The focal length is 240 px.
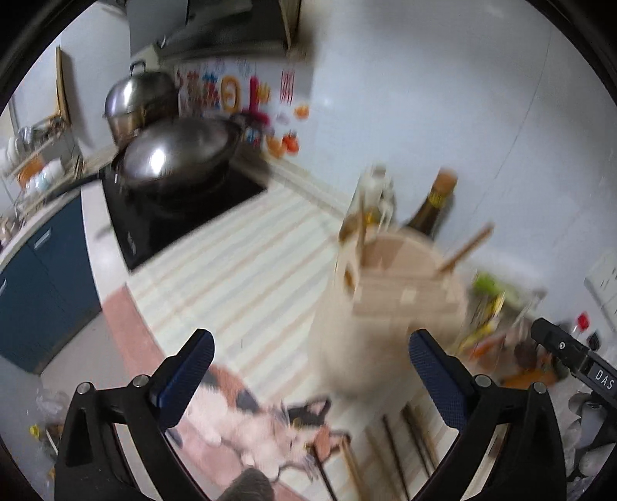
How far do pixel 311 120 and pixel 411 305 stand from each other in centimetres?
44.5

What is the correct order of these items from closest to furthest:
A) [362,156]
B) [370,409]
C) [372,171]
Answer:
1. [370,409]
2. [372,171]
3. [362,156]

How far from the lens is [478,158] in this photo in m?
0.274

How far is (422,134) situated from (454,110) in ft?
0.241

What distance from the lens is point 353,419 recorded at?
293mm

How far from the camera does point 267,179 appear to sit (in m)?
0.621

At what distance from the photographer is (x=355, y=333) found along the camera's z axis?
0.608 feet

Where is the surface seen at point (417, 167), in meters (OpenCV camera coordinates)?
(0.190, -0.166, 0.364)

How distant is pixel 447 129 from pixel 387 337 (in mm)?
328

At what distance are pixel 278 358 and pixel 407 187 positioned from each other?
37.7 centimetres

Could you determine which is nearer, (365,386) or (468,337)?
(365,386)

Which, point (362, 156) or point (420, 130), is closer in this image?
point (420, 130)

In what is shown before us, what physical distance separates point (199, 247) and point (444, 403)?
487mm

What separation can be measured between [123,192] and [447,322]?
2.637ft

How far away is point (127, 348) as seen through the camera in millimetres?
302

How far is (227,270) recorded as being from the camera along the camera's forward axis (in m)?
0.430

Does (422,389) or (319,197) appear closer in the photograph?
(422,389)

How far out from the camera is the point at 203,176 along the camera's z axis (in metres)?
0.441

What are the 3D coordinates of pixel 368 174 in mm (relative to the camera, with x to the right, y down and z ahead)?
(99, -150, 378)

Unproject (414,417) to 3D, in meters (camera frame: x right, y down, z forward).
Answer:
(0.170, 0.254, 0.295)

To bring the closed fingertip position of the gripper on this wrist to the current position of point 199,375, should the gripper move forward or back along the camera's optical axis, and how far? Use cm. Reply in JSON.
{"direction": "back", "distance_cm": 4.6}

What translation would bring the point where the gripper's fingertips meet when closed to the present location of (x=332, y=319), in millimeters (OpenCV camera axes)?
(21, 20, 85)

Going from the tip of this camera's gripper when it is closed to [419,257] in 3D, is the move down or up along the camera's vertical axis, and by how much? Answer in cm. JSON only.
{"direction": "up", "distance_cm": 4.0}

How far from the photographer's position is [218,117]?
51.5 cm

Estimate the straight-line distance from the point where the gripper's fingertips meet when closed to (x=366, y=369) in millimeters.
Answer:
131

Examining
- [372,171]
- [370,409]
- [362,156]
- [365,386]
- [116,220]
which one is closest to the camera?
[365,386]

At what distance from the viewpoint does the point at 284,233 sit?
0.502 metres
